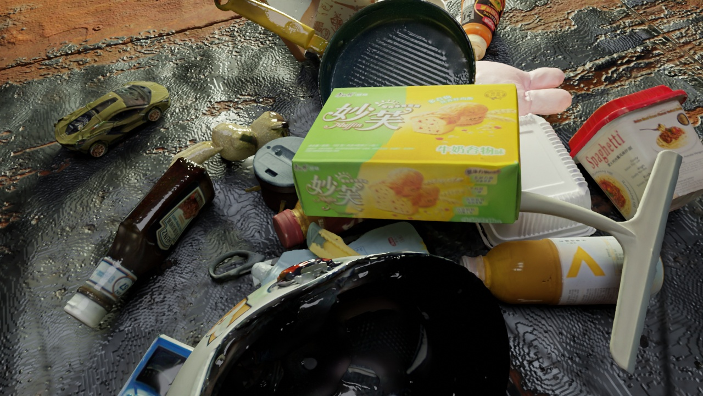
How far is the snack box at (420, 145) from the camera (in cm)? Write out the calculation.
Edges: (292, 160), (519, 158)
Physical span ~ 23.4 cm
Apparent span = sqrt((519 - 292)**2 + (160 - 158)**2) = 227 px
Focal length ~ 500 px
Depth = focal length * physical span / apparent span = 500 * 23.4 / 227 = 51.5 cm
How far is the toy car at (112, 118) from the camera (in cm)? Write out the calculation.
Edges: (63, 146), (168, 90)
Physical span ~ 15.9 cm
Apparent span = sqrt((168 - 63)**2 + (146 - 90)**2) = 119 px
Depth = focal length * physical span / apparent span = 500 * 15.9 / 119 = 66.8 cm
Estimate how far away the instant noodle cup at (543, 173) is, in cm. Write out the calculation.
Edges: (532, 114), (532, 240)
Physical span ~ 14.8 cm
Apparent span = 240 - 114 = 126 px
Depth = focal length * physical span / apparent span = 500 * 14.8 / 126 = 58.7 cm
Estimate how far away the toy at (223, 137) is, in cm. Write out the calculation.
Edges: (173, 157), (287, 127)
Physical span ~ 14.8 cm
Apparent span = sqrt((287 - 173)**2 + (157 - 127)**2) = 118 px
Depth = focal length * physical span / apparent span = 500 * 14.8 / 118 = 62.7 cm
